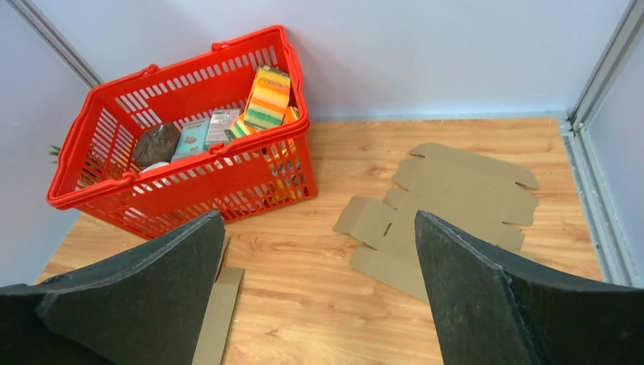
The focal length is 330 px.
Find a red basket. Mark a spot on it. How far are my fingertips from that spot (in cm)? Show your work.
Where the fingertips would meet: pixel (305, 220), depth ≈ 14.9 cm
Red basket: pixel (249, 178), depth ≈ 58.3 cm
Ahead = object depth − fingertip depth = 58.3 − 14.9 = 43.4 cm
Right of the fingertips ≈ -11.8 cm
Down from the fingertips ≈ -2.2 cm
Straight-line distance = √(ahead² + right² + down²) = √(43.4² + (-11.8)² + (-2.2)²) = 45.0 cm
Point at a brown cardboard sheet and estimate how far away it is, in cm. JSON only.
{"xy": [220, 309], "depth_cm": 59.8}
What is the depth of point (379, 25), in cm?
63.2
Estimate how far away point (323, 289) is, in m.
0.579
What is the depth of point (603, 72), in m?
0.598
